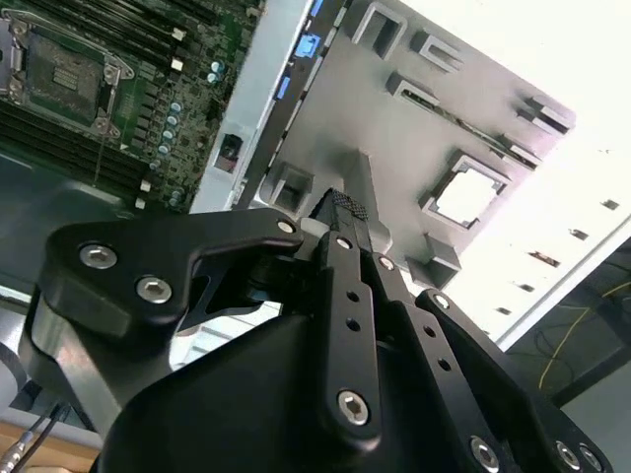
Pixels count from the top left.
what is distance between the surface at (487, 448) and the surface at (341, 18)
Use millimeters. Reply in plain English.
My estimate is 316 mm.

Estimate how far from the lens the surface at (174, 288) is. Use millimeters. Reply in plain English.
Estimated at 76 mm.

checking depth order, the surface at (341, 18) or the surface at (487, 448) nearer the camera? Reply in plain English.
The surface at (487, 448).

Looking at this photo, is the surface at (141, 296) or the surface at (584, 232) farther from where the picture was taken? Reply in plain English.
It would be the surface at (584, 232).

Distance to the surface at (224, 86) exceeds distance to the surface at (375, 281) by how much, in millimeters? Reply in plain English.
Just about 200 mm.

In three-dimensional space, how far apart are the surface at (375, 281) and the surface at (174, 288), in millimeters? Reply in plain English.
Around 63 mm.

